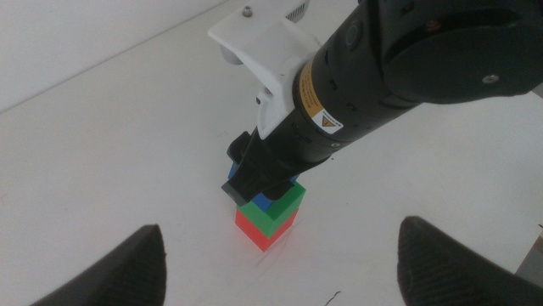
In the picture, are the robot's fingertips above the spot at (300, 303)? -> Yes.
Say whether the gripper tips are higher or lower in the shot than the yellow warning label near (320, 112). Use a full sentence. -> The gripper tips are lower in the shot.
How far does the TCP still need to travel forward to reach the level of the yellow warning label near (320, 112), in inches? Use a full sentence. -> The forward offset of the yellow warning label near (320, 112) from the gripper's fingertips along the tool axis is 4.2 in.
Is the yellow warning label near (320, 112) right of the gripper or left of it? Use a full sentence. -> Compared with the jaws, the yellow warning label near (320, 112) is off to the right.
